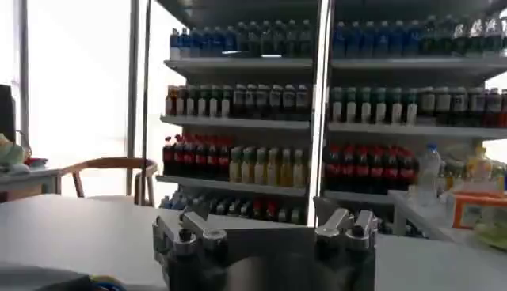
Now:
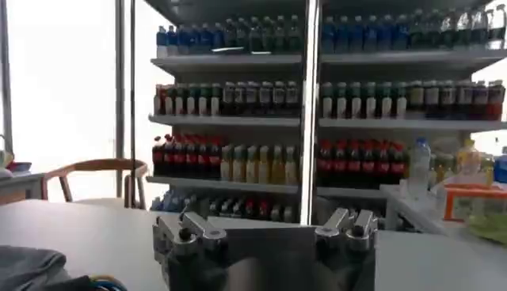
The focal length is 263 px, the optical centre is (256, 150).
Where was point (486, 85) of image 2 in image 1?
[499, 92]
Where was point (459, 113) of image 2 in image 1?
[470, 120]
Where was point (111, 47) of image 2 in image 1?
[125, 48]
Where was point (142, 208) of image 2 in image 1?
[152, 206]
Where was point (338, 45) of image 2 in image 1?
[349, 50]
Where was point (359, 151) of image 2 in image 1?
[367, 156]
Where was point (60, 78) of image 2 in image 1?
[75, 77]
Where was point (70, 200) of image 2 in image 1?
[82, 196]
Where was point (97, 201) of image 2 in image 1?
[108, 198]
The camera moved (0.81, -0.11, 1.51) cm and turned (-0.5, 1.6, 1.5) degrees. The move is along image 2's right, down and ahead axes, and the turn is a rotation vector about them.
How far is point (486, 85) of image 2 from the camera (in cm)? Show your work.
In image 1: (499, 92)
Lens distortion: small
Without the rotation = (499, 92) rotated by (0.5, -1.6, -1.5) degrees = (485, 85)
Shift in x = 485 - 486 = -1 px, too small to triangulate
Depth ≈ 124.3 cm
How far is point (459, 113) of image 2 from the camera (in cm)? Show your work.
In image 1: (470, 120)
Lens distortion: small
Without the rotation = (470, 120) rotated by (0.5, -1.6, -1.5) degrees = (457, 113)
Shift in x = 457 - 459 = -2 px, too small to triangulate
Depth ≈ 129.6 cm
